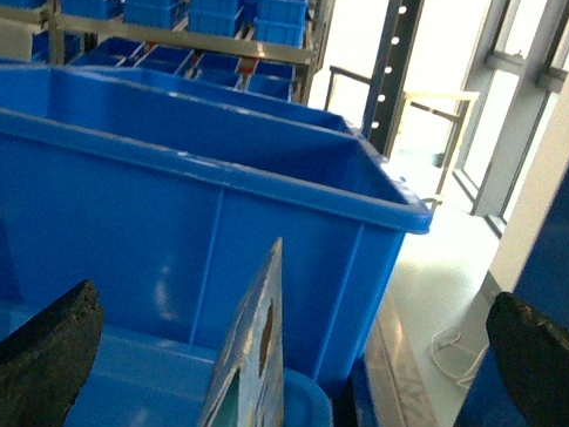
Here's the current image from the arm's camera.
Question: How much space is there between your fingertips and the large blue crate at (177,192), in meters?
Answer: 0.235 m

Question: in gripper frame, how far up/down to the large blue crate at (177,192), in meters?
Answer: down by 0.096 m

